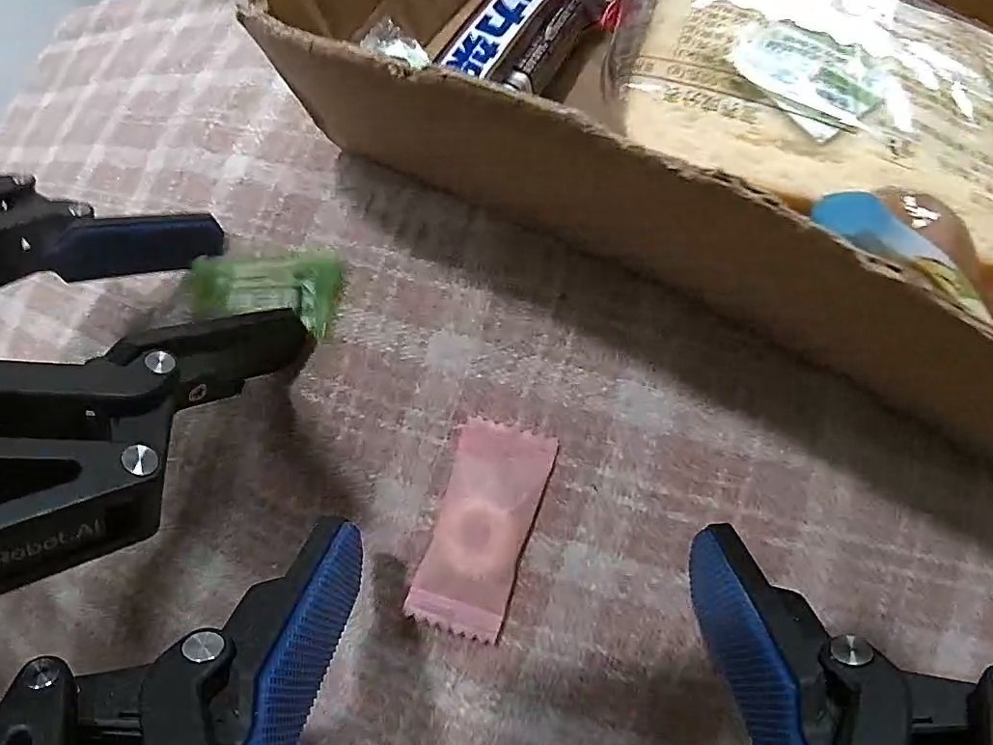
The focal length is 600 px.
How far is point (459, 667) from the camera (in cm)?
12.5
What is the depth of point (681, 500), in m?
0.127
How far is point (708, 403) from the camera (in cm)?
13.1
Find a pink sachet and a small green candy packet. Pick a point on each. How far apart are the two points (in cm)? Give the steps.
Pink sachet: pixel (465, 578), depth ≈ 12.7 cm
Small green candy packet: pixel (304, 282), depth ≈ 15.6 cm
Difference across the image ≈ 8.5 cm
Depth difference = 15.6 - 12.7 = 2.9 cm
Straight-line distance = √(difference across the image² + depth difference²) = √(8.5² + 2.9²) = 9.0 cm
